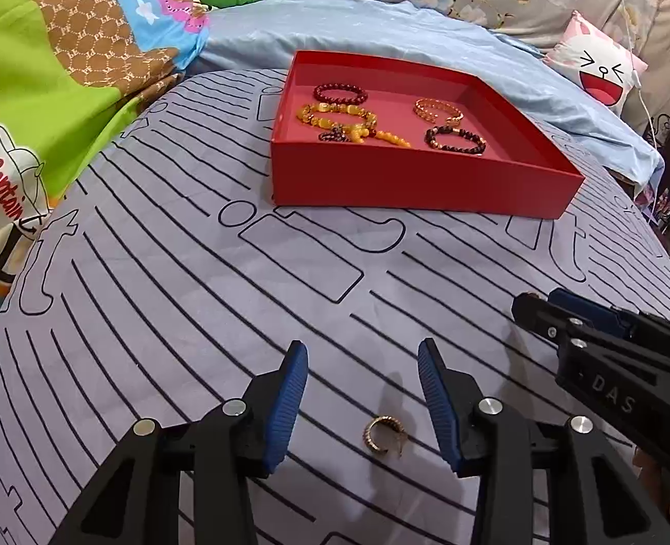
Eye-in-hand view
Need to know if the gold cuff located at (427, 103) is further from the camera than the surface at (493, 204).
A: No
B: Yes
B
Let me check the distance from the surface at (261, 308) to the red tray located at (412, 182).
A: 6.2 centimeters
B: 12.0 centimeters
B
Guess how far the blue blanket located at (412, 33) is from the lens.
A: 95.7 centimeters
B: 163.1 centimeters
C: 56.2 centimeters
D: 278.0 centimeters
C
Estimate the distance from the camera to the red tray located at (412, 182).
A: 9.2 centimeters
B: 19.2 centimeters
B
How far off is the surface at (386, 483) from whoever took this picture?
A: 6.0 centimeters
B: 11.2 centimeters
B
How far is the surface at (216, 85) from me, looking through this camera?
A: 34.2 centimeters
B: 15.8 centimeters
A
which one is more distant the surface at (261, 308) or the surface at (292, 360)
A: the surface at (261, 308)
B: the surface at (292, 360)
A
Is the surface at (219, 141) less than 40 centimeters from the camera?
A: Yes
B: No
A
